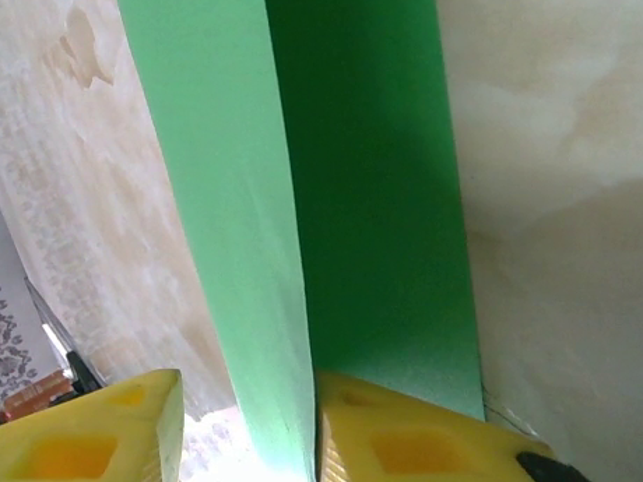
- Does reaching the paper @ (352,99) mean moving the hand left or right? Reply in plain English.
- Compared with the jaws, the paper @ (352,99) is off to the right.
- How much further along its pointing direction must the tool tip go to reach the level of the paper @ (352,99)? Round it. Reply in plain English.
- Moving straight along its axis, the tool tip reaches the level of the paper @ (352,99) after 1 centimeter.
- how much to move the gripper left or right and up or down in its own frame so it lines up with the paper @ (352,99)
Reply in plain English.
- Aligning the claw with the paper @ (352,99) in the tool frame takes 1.6 cm right and 4.9 cm up.
